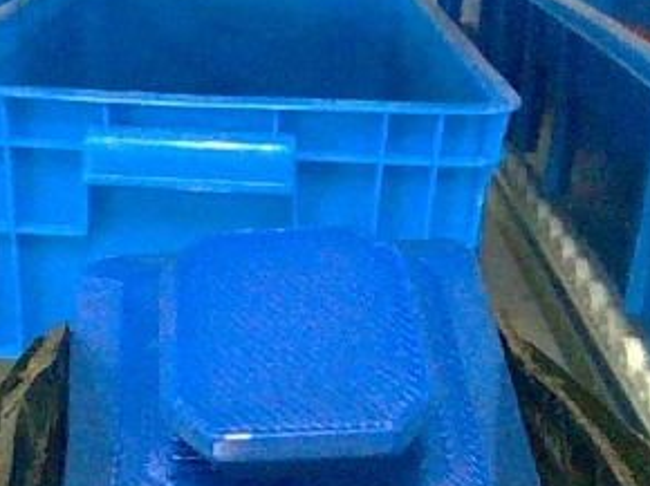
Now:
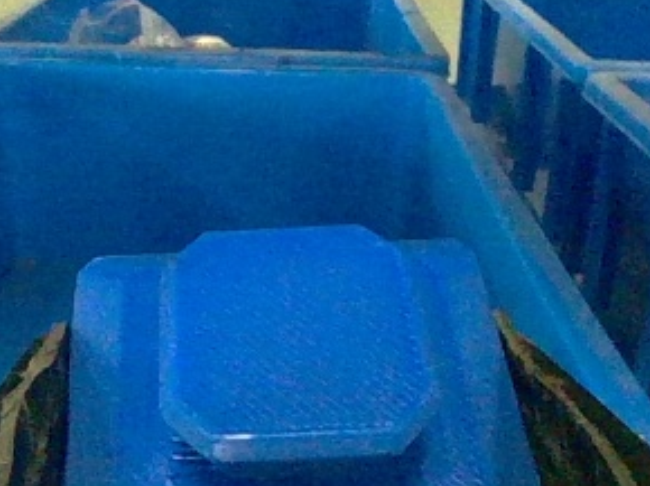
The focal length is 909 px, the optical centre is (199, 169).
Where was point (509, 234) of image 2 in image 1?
[443, 37]
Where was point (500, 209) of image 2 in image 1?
[440, 27]
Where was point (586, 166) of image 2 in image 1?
[519, 45]
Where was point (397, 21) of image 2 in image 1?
out of view
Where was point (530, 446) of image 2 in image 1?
on the gripper
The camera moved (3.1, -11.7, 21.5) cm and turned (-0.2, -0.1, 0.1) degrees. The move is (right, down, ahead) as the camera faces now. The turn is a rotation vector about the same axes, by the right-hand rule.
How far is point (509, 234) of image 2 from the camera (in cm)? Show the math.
Match in image 1: (443, 37)
Lens distortion: small
Corrected for the turn = (443, 37) rotated by (0.2, 0.1, -0.1) degrees = (445, 33)
Shift in y = 33 − 234 = -201 px
Pixels from centre = 33 − 169 = -136 px
Depth = (focal length × move down − pixels from centre × move ahead) / shift = (909 × (-11.7) − (-136) × 21.5) / (-201) = (-10635.3 − (-2924)) / (-201) = -7711.3 / (-201) = 38.4 cm
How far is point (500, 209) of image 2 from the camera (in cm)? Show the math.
Match in image 1: (440, 27)
Lens distortion: small
Corrected for the turn = (440, 27) rotated by (0.2, 0.1, -0.1) degrees = (442, 23)
Shift in y = 23 − 209 = -186 px
Pixels from centre = 23 − 169 = -146 px
Depth = (focal length × move down − pixels from centre × move ahead) / shift = (909 × (-11.7) − (-146) × 21.5) / (-186) = (-10635.3 − (-3139)) / (-186) = -7496.3 / (-186) = 40.3 cm
